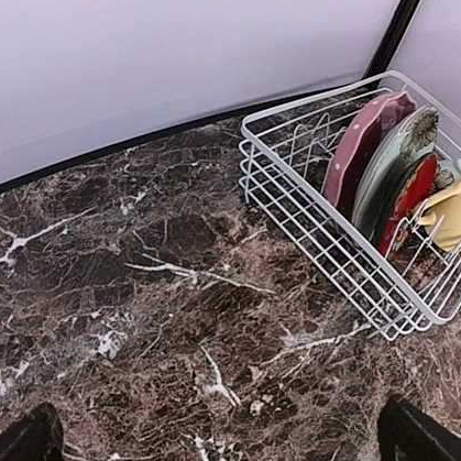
<question>If a hook dragged the rack near <409, 291> horizontally until it reached the nearer side edge of the picture, would it move left or right?</question>
<answer>right</answer>
<question>Which side should I shove the rack near <409, 291> from, left or right, so it slides out of the frame across the more distant side edge?</question>
<answer>right</answer>
